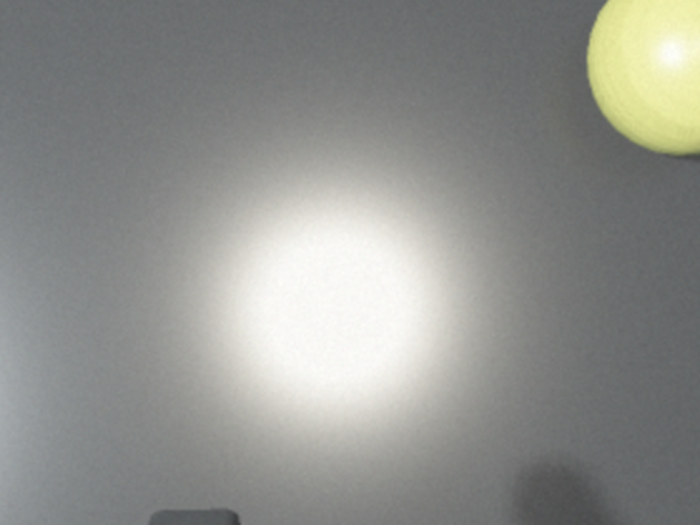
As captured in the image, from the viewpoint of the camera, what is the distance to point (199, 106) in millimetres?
301

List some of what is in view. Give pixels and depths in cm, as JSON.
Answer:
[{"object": "ball", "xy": [686, 59], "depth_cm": 27.1}]

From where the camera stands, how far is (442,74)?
1.005 feet

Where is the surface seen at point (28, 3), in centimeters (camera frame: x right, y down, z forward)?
(-6.7, -5.4, 30.0)

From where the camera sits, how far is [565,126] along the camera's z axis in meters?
0.308

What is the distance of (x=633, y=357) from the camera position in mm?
304

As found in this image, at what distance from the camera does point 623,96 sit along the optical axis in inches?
11.05

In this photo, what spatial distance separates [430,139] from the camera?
30.5 cm

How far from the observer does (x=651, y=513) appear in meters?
0.302

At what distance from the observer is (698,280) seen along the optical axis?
30.7 cm
